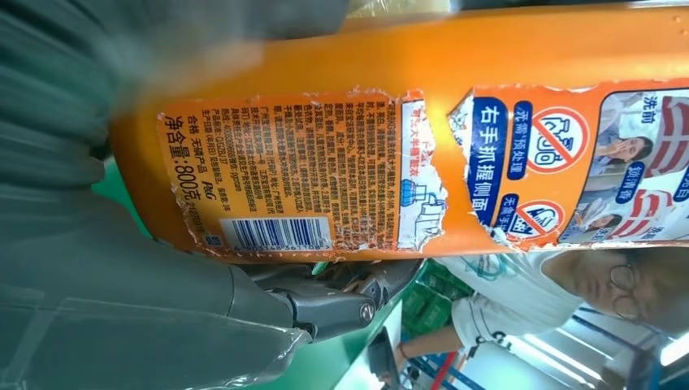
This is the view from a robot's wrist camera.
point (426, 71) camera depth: 8.5cm
